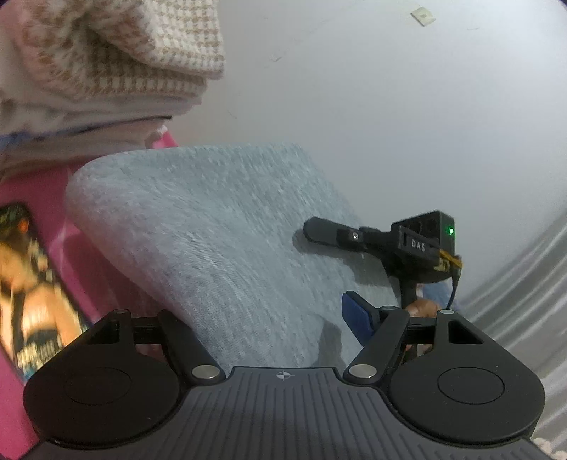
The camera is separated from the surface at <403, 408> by 4.5 cm.
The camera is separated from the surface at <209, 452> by 3.5 cm.
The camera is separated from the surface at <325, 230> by 20.9 cm.
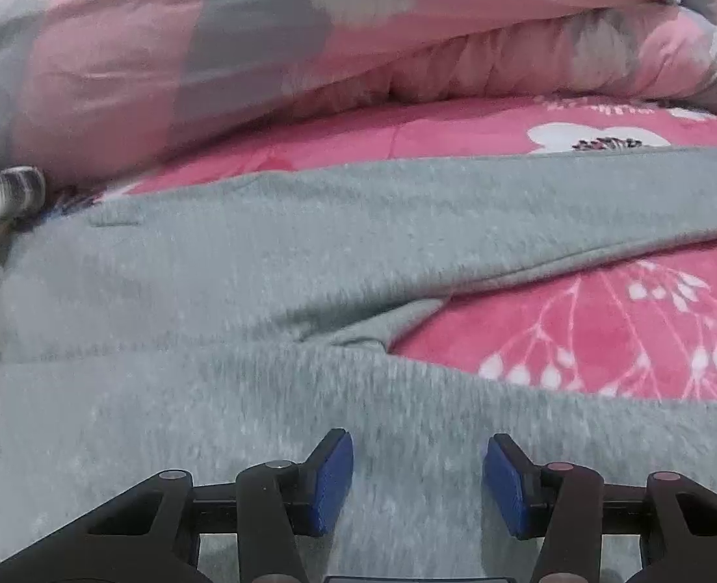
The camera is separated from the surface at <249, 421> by 15.9 cm.
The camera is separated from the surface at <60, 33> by 35.9 cm.
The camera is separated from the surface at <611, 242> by 27.3 cm.
